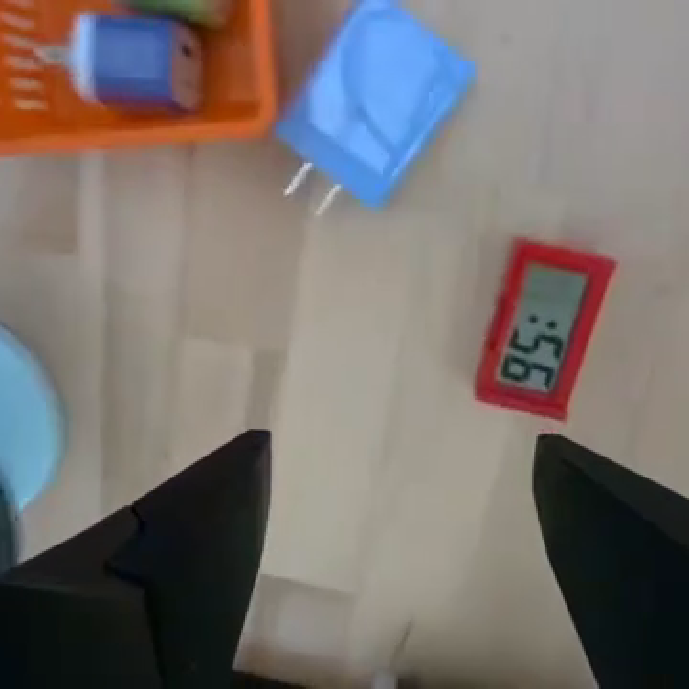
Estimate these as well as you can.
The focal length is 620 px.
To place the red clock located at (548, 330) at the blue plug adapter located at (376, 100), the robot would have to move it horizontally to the left in the image.
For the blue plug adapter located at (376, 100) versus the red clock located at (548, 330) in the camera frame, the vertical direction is up.
